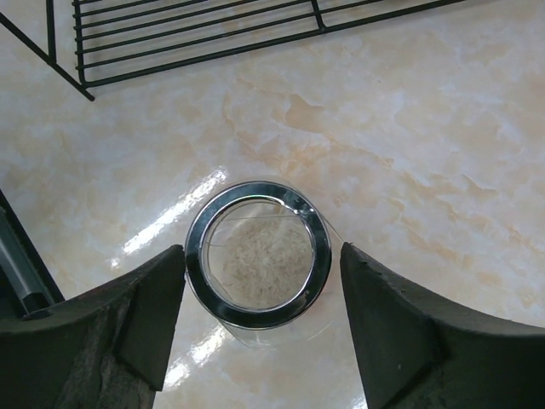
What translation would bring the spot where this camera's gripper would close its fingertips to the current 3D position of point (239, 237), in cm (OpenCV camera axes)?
(-2.2, 0.3, 11.2)

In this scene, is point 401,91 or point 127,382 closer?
point 127,382

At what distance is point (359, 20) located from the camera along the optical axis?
287 mm

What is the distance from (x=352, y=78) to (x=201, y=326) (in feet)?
0.77

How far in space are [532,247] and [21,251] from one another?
0.40 metres

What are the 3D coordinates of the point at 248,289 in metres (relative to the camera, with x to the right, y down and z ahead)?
(-0.018, 0.062, 0.252)

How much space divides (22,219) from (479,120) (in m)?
0.39

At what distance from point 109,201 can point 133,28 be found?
0.545 feet

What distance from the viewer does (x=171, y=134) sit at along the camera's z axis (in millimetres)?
285

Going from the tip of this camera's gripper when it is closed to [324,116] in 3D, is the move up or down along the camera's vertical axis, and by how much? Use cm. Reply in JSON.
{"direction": "up", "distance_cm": 9.6}

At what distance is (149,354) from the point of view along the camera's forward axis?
0.337ft

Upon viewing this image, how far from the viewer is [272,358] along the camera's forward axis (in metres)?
0.24

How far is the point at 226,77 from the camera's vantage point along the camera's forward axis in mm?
292

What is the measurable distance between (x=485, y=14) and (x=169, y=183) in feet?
1.01

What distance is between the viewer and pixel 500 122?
26.4 centimetres

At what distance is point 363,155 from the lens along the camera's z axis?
267 mm

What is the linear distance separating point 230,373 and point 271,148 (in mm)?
174

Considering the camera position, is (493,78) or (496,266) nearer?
(496,266)

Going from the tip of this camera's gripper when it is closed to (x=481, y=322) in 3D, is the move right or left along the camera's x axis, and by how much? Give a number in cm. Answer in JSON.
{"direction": "right", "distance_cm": 4.7}

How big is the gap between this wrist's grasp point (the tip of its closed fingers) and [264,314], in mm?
27

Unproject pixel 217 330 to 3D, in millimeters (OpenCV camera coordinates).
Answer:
(-41, 91, 247)

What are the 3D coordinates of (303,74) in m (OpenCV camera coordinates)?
(0.027, -0.114, 0.287)

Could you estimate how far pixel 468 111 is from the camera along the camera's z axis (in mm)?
268

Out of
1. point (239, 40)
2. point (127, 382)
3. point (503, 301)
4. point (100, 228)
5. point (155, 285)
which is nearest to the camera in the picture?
point (127, 382)

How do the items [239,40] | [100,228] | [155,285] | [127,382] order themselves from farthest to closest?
[239,40] → [100,228] → [155,285] → [127,382]

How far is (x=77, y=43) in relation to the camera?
30.5 cm

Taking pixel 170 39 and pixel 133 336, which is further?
pixel 170 39
